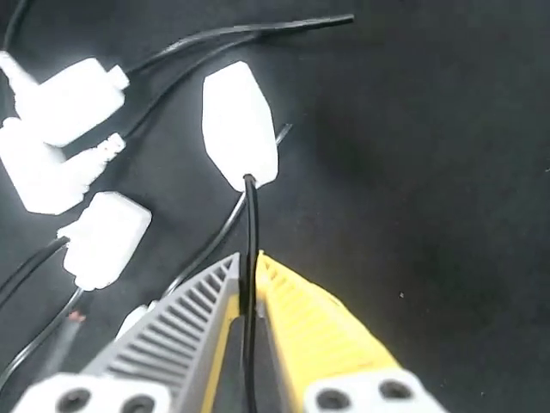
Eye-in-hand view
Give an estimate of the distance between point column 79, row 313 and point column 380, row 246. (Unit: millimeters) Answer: 181 millimeters
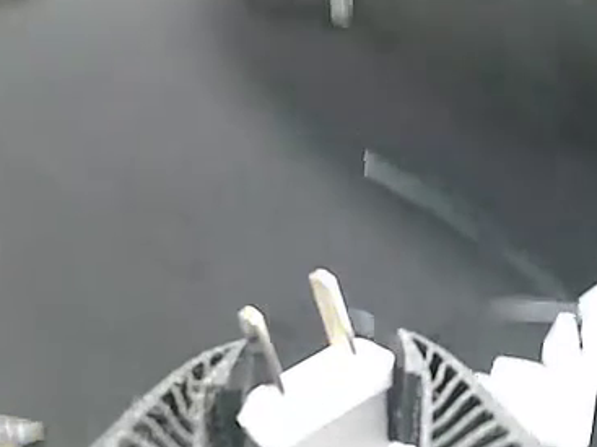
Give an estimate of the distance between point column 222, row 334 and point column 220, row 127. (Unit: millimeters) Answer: 180 millimeters
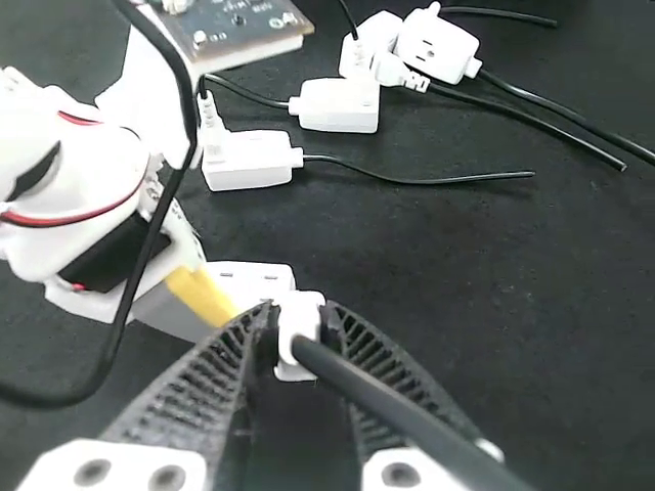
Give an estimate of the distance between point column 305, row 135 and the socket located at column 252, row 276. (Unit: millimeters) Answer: 106 millimeters
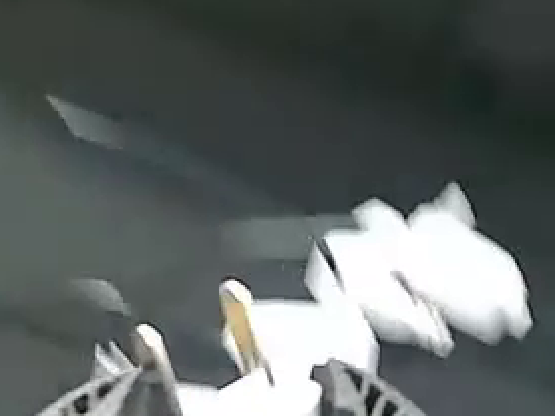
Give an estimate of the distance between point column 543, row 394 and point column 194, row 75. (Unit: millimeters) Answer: 248 millimeters
